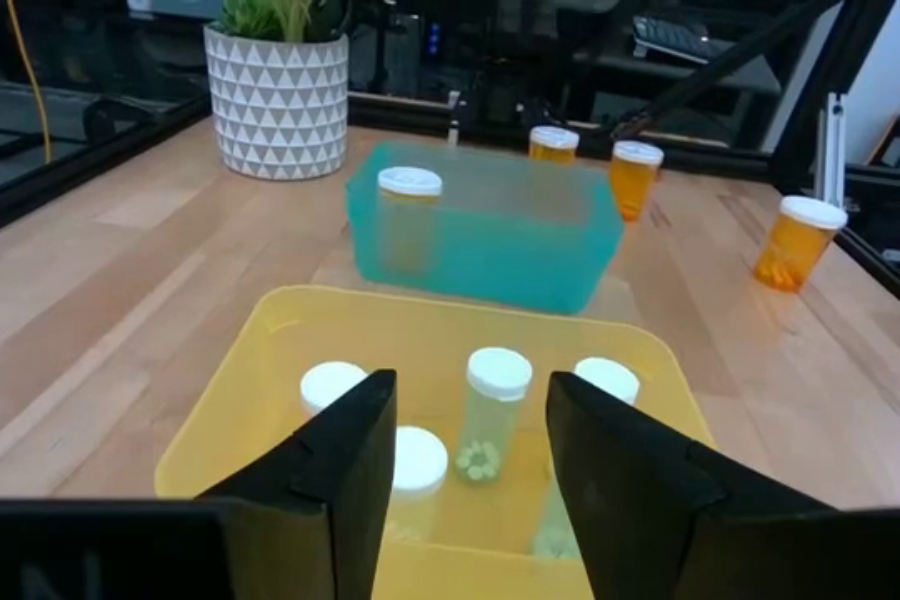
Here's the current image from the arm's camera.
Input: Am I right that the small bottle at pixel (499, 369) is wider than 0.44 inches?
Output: yep
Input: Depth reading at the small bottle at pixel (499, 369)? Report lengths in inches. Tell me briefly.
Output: I'd estimate 8.9 inches.
